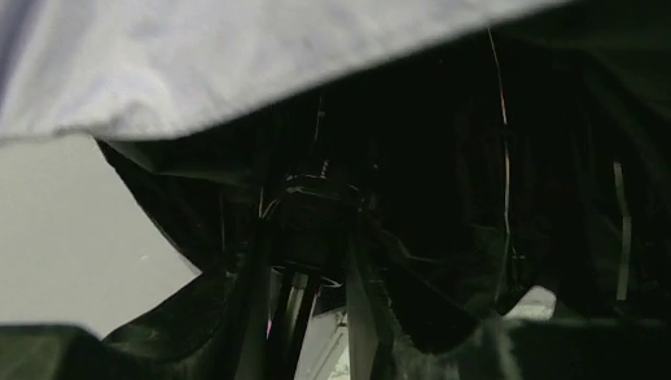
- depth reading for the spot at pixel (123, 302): 655 mm
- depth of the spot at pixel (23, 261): 576 mm
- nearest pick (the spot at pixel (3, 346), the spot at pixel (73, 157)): the spot at pixel (3, 346)
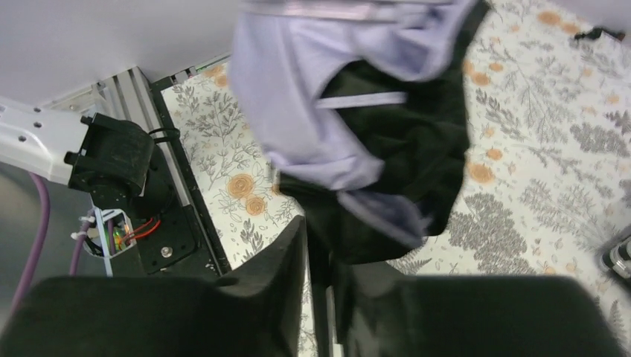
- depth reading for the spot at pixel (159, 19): 565 mm
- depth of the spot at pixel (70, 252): 435 mm
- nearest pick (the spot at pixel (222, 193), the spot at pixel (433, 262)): the spot at pixel (433, 262)
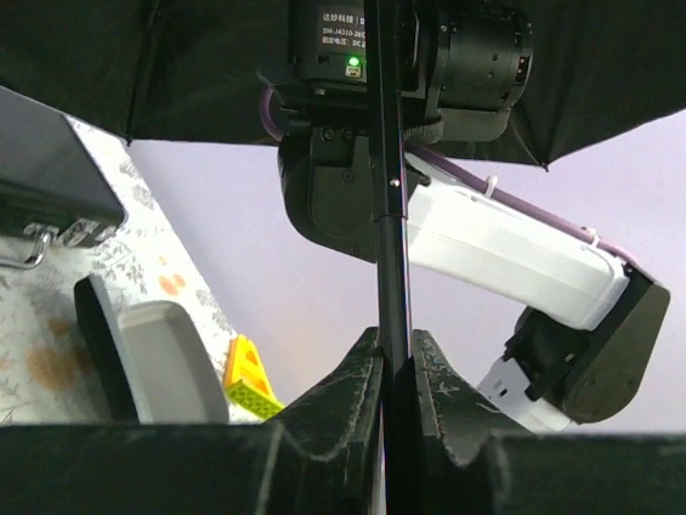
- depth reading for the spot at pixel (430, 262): 316 mm
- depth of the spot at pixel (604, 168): 749 mm
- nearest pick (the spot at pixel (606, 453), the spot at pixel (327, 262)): the spot at pixel (606, 453)
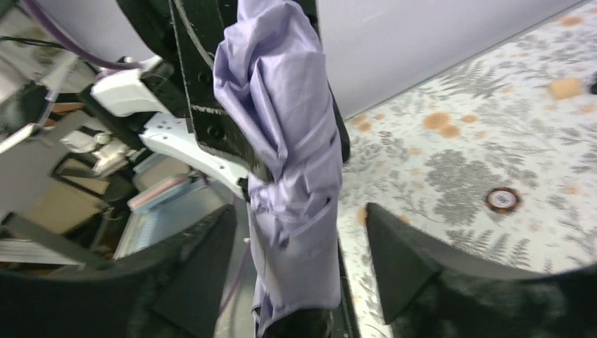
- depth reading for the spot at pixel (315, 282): 137 mm
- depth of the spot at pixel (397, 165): 525 mm
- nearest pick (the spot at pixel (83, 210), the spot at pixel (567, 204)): the spot at pixel (567, 204)
